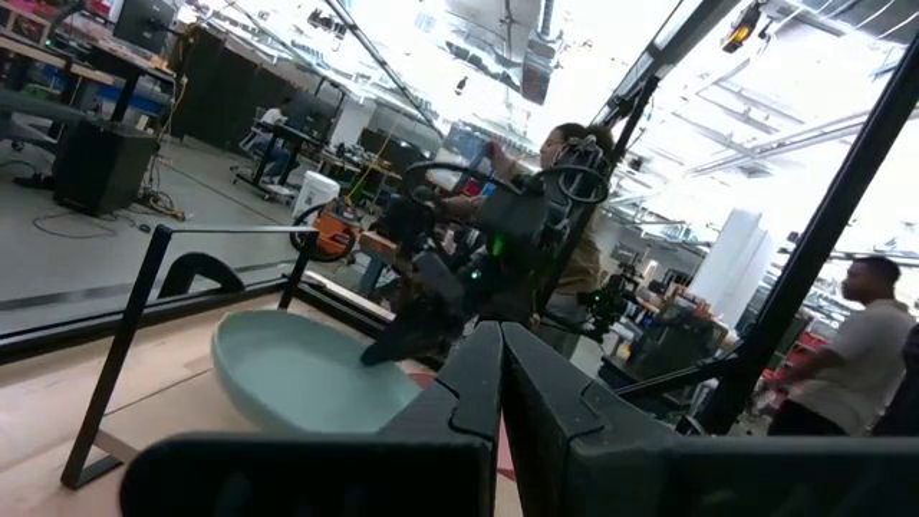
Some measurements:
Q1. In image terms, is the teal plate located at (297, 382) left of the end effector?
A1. yes

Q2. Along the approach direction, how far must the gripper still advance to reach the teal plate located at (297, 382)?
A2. approx. 23.0 cm

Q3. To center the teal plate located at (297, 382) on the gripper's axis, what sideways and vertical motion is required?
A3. 14.8 cm left; 17.0 cm down

